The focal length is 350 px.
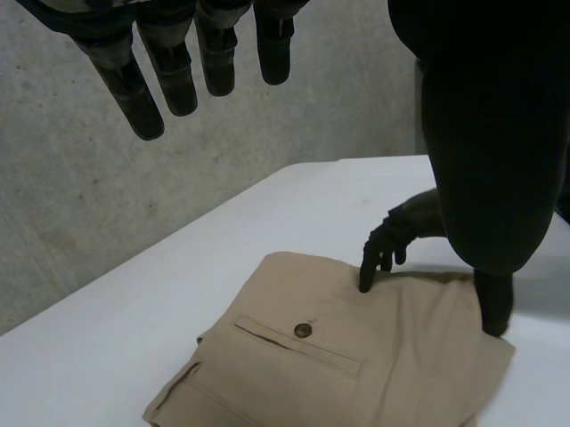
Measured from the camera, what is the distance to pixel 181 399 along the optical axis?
0.321m

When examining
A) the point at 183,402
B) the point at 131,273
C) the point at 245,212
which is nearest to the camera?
the point at 183,402

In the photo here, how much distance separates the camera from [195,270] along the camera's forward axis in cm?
57.1

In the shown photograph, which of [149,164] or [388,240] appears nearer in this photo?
[388,240]

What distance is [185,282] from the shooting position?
0.546m

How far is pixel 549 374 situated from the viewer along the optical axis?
258mm

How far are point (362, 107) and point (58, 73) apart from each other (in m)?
0.992

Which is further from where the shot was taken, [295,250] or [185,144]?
[185,144]

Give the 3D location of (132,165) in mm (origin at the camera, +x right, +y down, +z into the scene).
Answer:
(-310, -102, 704)

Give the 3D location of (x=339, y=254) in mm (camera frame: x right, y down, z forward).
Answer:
(75, 54, 489)

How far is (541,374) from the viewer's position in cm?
26.0

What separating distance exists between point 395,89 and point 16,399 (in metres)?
1.532

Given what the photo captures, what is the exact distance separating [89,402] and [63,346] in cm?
15.6

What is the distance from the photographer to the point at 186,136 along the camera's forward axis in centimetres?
78.7

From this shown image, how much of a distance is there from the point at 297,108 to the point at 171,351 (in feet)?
2.691

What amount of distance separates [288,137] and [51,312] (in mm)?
716

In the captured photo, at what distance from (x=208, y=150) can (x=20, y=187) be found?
38.0 centimetres

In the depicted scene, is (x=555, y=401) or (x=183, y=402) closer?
(x=555, y=401)

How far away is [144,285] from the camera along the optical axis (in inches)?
22.82

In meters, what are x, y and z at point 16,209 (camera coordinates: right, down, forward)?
(-0.445, -0.012, 0.571)

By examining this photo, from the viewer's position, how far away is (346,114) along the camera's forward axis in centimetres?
123.1

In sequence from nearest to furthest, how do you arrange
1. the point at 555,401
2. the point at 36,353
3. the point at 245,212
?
the point at 555,401 → the point at 36,353 → the point at 245,212

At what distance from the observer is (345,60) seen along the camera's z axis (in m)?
1.203
